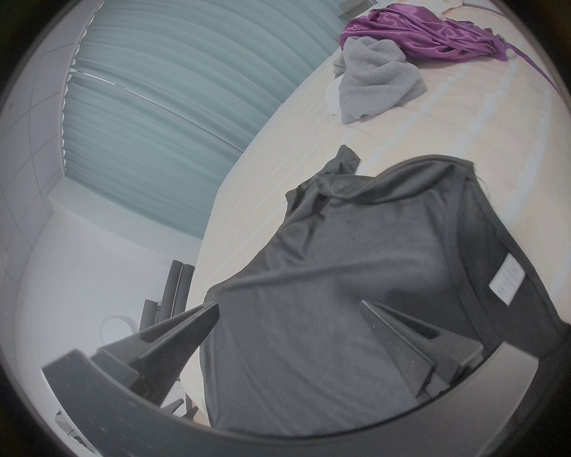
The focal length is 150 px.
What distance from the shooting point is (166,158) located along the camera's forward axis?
4.238 ft

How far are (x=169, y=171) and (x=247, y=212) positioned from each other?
5.397 ft

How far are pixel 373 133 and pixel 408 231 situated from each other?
161 mm

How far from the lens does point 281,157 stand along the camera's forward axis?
41.1 cm

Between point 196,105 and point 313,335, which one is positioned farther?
point 196,105

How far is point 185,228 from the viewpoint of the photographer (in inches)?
83.46

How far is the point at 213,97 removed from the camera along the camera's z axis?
0.97 metres

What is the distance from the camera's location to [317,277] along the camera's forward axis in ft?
0.56

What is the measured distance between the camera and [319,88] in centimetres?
44.7

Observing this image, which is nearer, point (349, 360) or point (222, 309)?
point (349, 360)

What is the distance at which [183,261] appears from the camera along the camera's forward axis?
6.645 feet

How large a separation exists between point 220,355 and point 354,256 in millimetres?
346

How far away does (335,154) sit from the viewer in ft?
0.77

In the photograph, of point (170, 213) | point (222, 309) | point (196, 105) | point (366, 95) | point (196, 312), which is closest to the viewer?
point (196, 312)

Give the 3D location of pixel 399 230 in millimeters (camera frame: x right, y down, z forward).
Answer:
(104, 2, 120)

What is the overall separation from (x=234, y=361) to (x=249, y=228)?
0.976 ft

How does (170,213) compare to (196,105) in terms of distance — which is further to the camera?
(170,213)

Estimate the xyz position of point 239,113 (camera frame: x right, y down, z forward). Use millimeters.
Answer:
(-397, -1004, 1122)

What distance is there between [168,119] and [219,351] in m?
1.74

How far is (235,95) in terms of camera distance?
3.295 feet

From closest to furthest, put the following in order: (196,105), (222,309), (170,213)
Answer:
1. (222,309)
2. (196,105)
3. (170,213)

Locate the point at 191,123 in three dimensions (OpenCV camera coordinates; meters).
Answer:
(-0.853, -0.957, 1.105)

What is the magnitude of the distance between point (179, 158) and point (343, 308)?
6.077 feet
